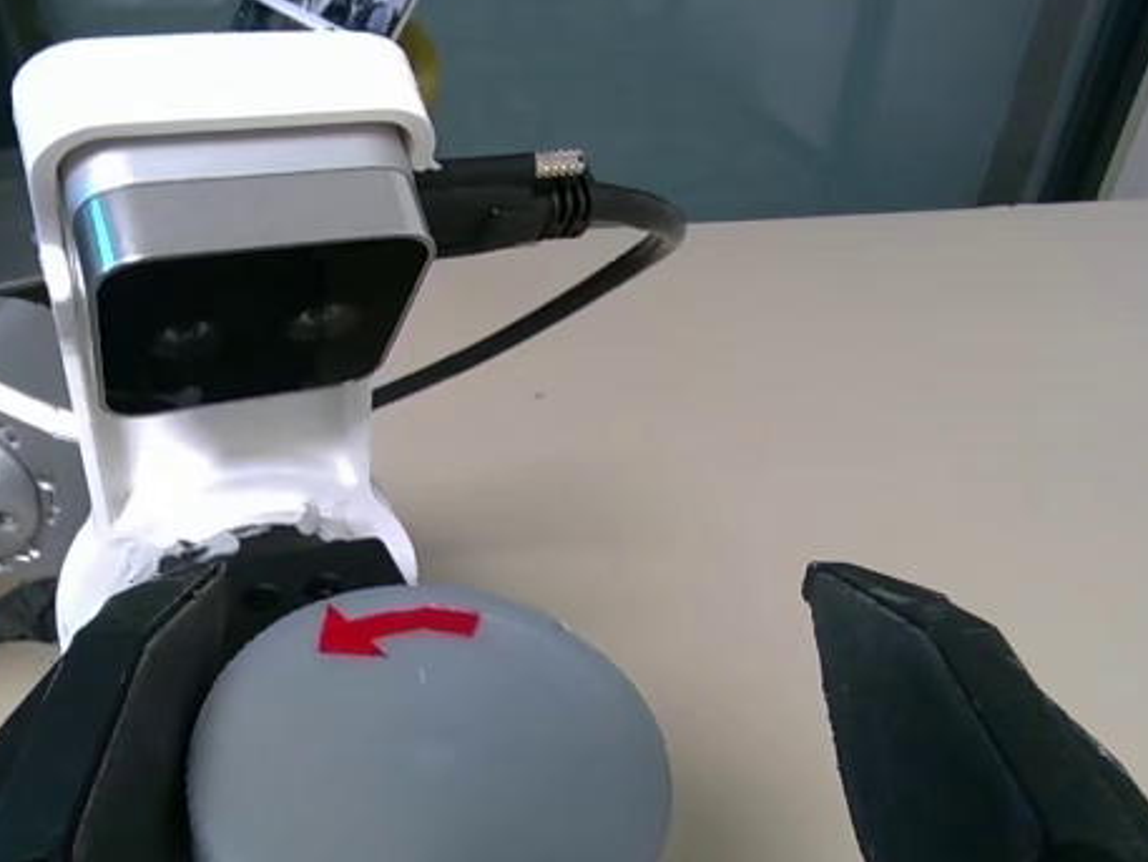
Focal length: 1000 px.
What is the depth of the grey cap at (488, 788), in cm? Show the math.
Actual size ≈ 5.1 cm
Edge pixels: (190, 818), (669, 770)
Size in the image = √((669 − 190)² + (818 − 770)²) = 481 px
Depth = focal length × actual size / size in the image = 1000 × 5.1 / 481 = 10.6 cm
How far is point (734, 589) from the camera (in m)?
0.39
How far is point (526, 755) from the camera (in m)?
0.11
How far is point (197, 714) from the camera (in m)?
0.11
